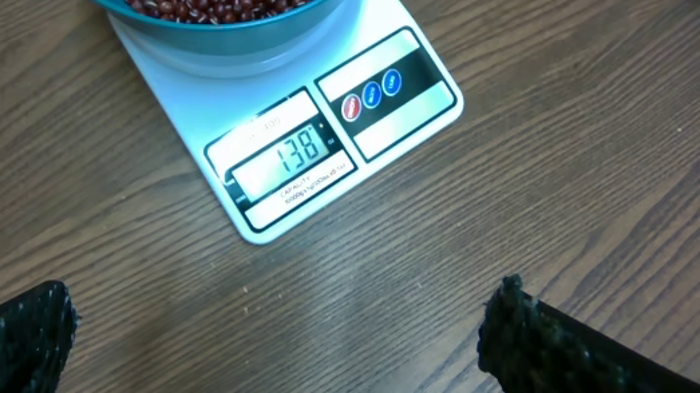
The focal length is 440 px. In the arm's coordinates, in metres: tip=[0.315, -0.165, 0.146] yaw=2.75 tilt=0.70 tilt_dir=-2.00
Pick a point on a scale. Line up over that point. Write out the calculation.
Scale: at (392, 4)
Spot straight below the gripper: (276, 280)
Error right in the image: about 0.067 m
Error up in the image: about 0.158 m
Image right, in the arm's axes = (cos(yaw), sin(yaw)) = (cos(2.75), sin(2.75)) = (-0.924, 0.382)
Image up, in the arm's axes = (-sin(yaw), cos(yaw)) = (-0.382, -0.924)
Move = error right * image right + error up * image up = 0.067 * (-0.924, 0.382) + 0.158 * (-0.382, -0.924) = (-0.122, -0.120) m
Goal = tip + move = (0.315, -0.165) + (-0.122, -0.120) = (0.193, -0.285) m
Length of the move = sqrt((-0.122)^2 + (-0.120)^2) = 0.171 m
Lined up before the move (within 0.02 m)? 0.171 >= 0.02, so no
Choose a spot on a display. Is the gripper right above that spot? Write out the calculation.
Display: at (299, 153)
Spot straight below the gripper: (276, 280)
Error right in the image: about 0.012 m
Error up in the image: about 0.069 m
Image right, in the arm's axes = (cos(yaw), sin(yaw)) = (cos(2.75), sin(2.75)) = (-0.924, 0.382)
Image up, in the arm's axes = (-sin(yaw), cos(yaw)) = (-0.382, -0.924)
Move = error right * image right + error up * image up = 0.012 * (-0.924, 0.382) + 0.069 * (-0.382, -0.924) = (-0.037, -0.059) m
Goal = tip + move = (0.315, -0.165) + (-0.037, -0.059) = (0.278, -0.224) m
Length of the move = sqrt((-0.037)^2 + (-0.059)^2) = 0.070 m
Lined up (within 0.02 m)? 0.070 >= 0.02, so no
